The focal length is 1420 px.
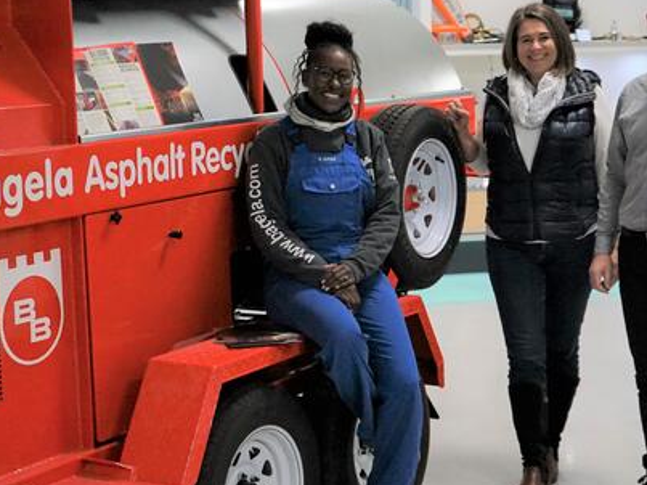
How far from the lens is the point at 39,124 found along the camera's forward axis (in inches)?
138

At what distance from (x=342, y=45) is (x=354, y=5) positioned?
1.04 meters

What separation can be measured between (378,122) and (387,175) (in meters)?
0.37

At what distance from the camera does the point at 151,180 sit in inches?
148

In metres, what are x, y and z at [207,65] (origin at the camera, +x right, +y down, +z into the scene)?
(-0.34, -0.53, 4.19)

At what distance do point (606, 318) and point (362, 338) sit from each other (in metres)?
3.87

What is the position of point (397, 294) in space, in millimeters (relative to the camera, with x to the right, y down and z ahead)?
(240, 170, 4604)

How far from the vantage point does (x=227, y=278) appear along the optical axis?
13.6ft

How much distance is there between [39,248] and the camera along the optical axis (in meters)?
3.47

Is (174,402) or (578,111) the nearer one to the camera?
(174,402)

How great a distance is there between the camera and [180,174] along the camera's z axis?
387 centimetres

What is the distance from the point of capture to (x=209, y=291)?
160 inches

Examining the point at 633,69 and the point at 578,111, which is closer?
the point at 578,111

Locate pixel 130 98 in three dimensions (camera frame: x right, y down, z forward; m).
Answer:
(-0.52, -0.39, 3.83)

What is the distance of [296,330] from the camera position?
399 cm

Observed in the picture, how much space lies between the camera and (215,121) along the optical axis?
13.3ft

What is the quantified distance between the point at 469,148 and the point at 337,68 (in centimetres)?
82

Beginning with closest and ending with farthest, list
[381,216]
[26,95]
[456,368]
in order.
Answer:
[26,95] → [381,216] → [456,368]

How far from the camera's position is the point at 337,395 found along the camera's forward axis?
4.11 meters

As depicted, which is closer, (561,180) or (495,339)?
(561,180)

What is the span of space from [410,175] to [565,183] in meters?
0.50

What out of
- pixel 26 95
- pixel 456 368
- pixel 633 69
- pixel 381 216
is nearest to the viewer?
pixel 26 95

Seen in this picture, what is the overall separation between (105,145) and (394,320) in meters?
1.01
